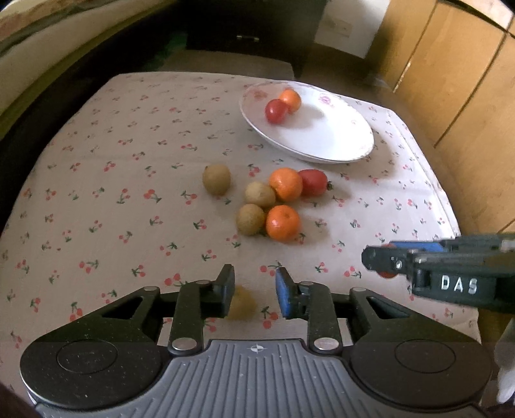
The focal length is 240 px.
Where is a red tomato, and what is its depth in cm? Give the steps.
Position in the image: (275, 111)
Opposite edges: (265, 105), (285, 118)
Apparent span = √((285 − 265)² + (118 − 105)²) = 24 px
Actual span ≈ 3.1 cm
Depth = focal length × actual span / apparent span = 240 × 3.1 / 24 = 31.0 cm
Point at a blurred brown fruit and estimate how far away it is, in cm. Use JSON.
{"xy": [241, 304], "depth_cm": 18.4}
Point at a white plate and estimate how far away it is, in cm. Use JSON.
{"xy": [338, 141], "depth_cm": 31.5}
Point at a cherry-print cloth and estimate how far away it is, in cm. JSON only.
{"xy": [112, 209], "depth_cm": 20.3}
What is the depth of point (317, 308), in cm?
8.3
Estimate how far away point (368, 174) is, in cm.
29.9
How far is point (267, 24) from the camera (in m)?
0.763
